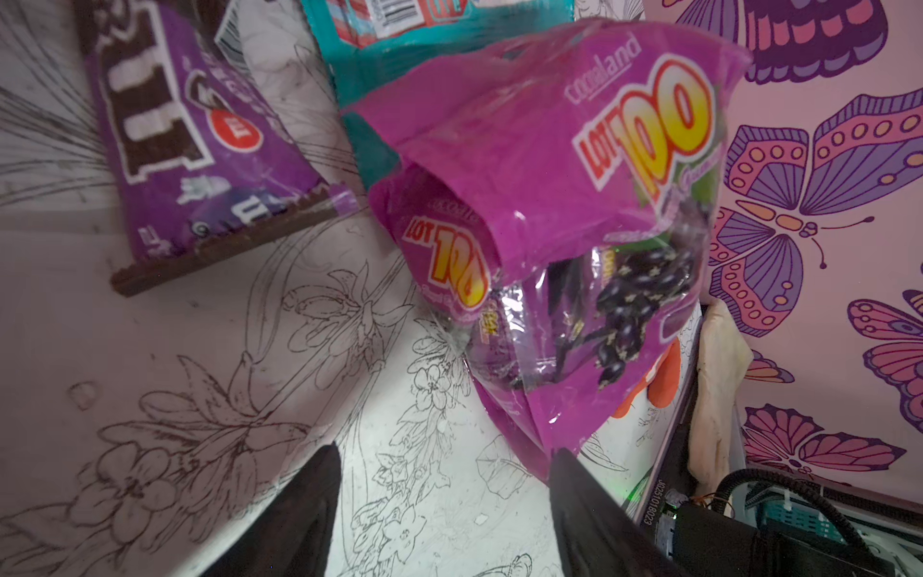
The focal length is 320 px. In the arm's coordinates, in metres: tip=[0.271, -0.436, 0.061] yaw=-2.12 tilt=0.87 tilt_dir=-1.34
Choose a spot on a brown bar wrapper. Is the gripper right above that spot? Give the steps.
Brown bar wrapper: pixel (189, 140)
Spot straight below the gripper: (372, 425)
Offset right in the image ~ -0.064 m
Offset up in the image ~ 0.077 m
Image right, in the arm's axes = (cos(yaw), sin(yaw)) = (cos(-2.12), sin(-2.12)) = (-0.522, -0.853)
Image up, in the arm's axes = (-sin(yaw), cos(yaw)) = (0.853, -0.522)
Move = offset right * image right + offset up * image up = -0.064 * (-0.522, -0.853) + 0.077 * (0.853, -0.522) = (0.099, 0.014) m
New position = tip + move = (0.271, -0.436) + (0.099, 0.014) = (0.370, -0.422) m
Distance to move = sqrt(0.099**2 + 0.014**2) = 0.100 m
Lined up (within 0.02 m)? 0.100 >= 0.02, so no
